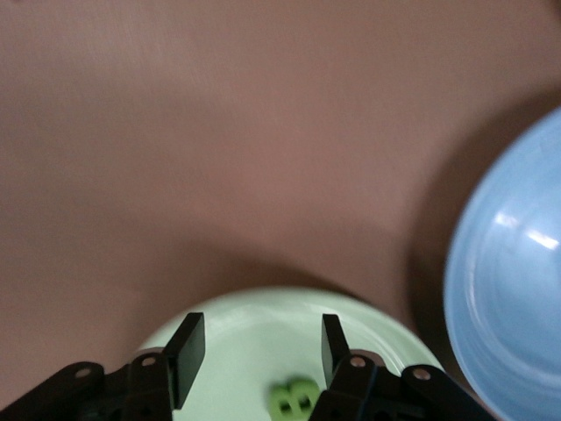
Question: Need depth of the surface at <261, 367> from the camera. Use a full sentence.
Answer: Seen from the camera, the surface at <261, 367> lies at a depth of 201 millimeters.

Question: Distance from camera to the surface at <212, 118>: does it exceed 240 millimeters?
Answer: no

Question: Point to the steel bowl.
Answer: I can't tell, because I don't see any steel bowl.

Question: Give a pixel on the green letter, and its distance along the optical axis in millimeters.
Answer: <293, 399>, 195 millimeters

